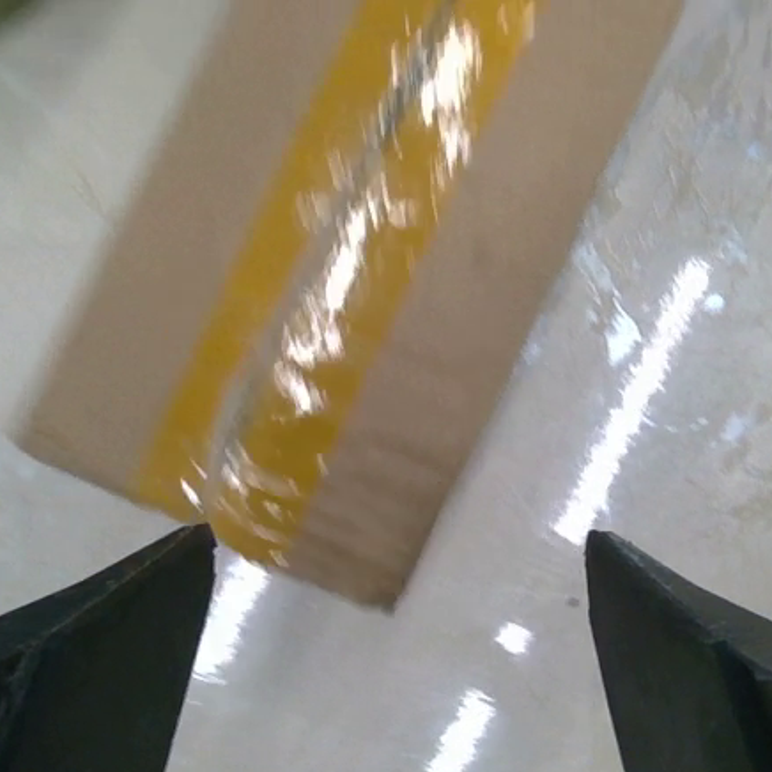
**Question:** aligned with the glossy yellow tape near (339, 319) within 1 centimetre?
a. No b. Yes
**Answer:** a

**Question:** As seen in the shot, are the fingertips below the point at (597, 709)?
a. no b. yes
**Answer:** a

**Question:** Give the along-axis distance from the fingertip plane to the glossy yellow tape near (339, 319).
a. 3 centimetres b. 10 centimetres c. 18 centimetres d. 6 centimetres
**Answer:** d

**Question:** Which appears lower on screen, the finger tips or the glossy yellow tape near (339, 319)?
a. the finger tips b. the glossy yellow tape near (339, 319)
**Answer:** a

